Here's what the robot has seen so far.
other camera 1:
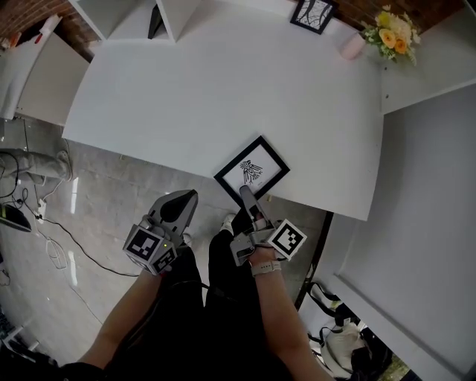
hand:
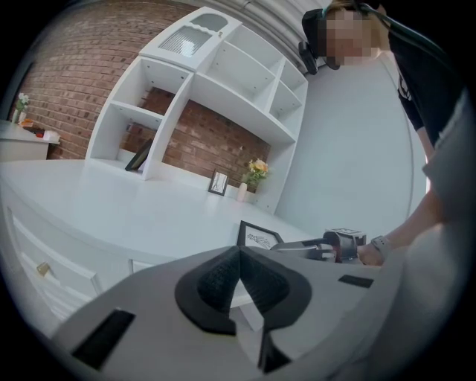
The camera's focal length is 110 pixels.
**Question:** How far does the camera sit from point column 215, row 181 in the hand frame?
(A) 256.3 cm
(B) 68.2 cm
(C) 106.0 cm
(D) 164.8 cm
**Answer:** B

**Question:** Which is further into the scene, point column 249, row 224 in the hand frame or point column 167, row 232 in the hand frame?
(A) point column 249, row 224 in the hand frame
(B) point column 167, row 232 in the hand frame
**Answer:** A

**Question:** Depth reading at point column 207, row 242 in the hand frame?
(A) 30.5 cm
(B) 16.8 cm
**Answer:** B

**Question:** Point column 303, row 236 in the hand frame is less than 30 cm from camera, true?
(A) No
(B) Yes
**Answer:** A

